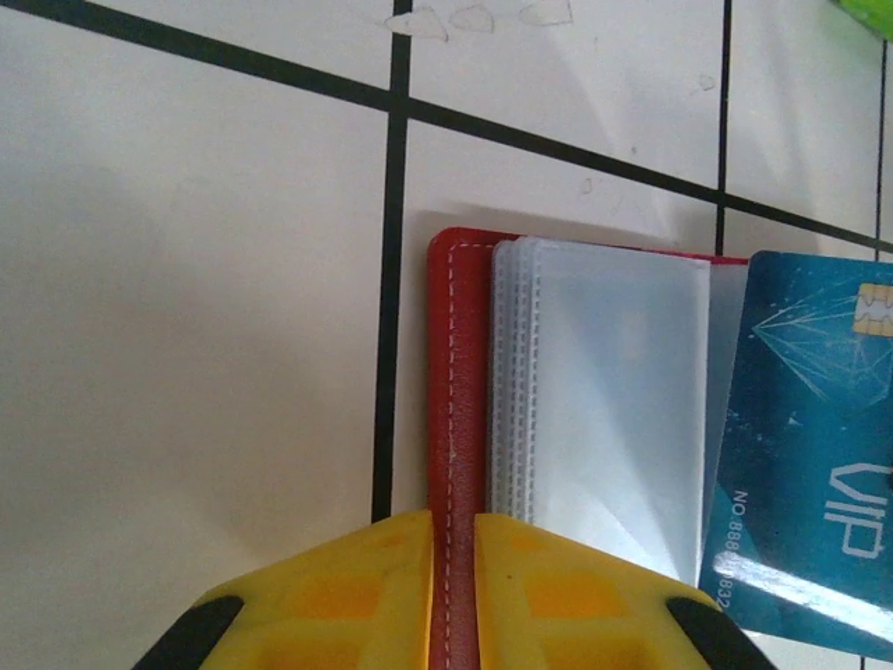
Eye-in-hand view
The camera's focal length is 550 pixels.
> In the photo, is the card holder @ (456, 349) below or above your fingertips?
above
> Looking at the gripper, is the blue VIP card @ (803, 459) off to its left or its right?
right
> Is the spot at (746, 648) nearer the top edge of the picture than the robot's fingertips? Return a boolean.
false
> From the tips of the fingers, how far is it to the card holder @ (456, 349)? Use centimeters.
approximately 3.3 centimetres
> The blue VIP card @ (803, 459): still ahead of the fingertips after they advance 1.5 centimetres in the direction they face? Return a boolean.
true
